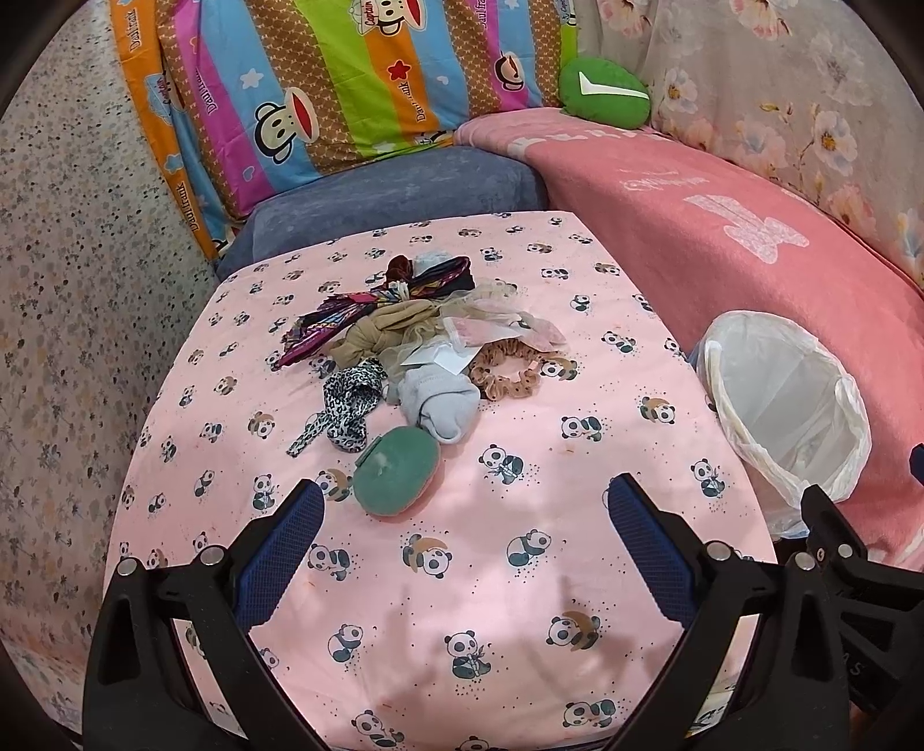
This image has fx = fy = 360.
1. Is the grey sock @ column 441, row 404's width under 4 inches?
Yes.
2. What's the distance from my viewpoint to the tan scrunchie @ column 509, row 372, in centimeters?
~33.7 centimeters.
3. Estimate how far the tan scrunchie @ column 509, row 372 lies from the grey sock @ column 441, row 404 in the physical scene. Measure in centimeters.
~9.1 centimeters.
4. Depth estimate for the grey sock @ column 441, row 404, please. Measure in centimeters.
~27.2 centimeters.
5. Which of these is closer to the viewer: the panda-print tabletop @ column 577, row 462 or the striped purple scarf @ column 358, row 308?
The panda-print tabletop.
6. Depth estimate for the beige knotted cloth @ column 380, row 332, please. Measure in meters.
~0.332 meters.
